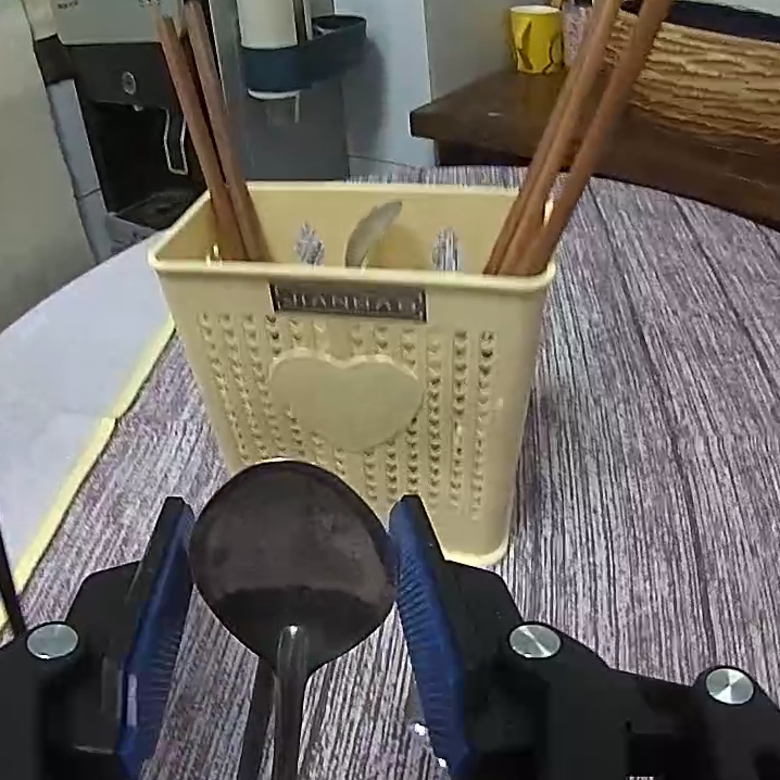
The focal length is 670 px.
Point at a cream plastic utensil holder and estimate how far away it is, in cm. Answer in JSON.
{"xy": [354, 352], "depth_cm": 23.1}
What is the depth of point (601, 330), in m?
0.409
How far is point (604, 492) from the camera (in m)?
0.305
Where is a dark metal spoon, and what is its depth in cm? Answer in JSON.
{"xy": [290, 569], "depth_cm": 11.3}
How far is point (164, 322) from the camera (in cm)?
48.6
